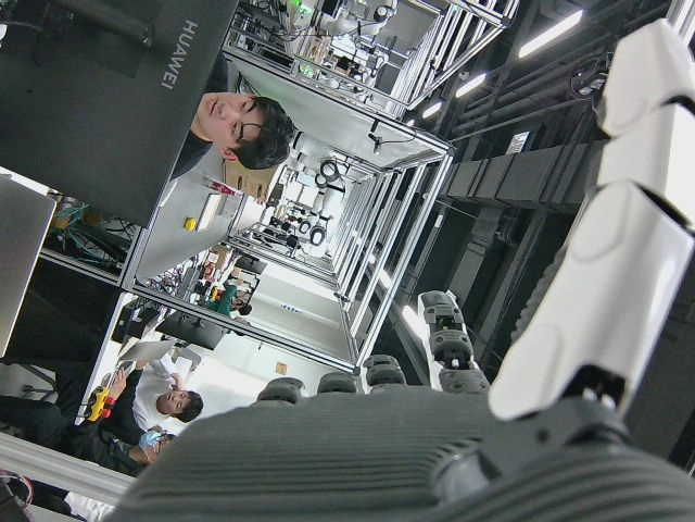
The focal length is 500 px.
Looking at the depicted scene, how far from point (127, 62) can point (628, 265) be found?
0.842 m

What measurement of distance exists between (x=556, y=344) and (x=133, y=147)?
2.723 feet

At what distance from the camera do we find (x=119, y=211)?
0.819 m

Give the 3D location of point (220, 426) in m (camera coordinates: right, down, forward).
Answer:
(-0.022, 0.027, 0.085)

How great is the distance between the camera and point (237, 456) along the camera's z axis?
7.9 centimetres

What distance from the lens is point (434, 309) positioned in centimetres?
20.4

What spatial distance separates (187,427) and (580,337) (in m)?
0.065

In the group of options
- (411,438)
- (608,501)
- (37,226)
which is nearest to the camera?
(608,501)

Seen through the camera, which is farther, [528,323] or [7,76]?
[7,76]

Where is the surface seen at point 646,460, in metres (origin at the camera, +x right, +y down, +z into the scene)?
(0.039, 0.025, 0.065)

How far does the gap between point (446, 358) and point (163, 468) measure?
0.134m

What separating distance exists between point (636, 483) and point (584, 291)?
2.7 centimetres

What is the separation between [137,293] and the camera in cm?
196.5

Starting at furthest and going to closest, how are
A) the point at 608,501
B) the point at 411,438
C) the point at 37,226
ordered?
the point at 37,226 → the point at 411,438 → the point at 608,501

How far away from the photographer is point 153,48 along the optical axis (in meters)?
0.758

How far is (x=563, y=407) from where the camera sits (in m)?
0.071

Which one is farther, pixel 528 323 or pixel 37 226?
pixel 37 226

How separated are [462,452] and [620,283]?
0.035 m

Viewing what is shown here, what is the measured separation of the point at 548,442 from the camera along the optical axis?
69mm

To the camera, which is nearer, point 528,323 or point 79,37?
point 528,323

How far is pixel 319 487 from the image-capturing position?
0.074 meters

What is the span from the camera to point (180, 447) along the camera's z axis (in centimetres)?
8.1

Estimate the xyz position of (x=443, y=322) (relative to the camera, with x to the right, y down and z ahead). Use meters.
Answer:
(0.038, 0.023, 0.201)
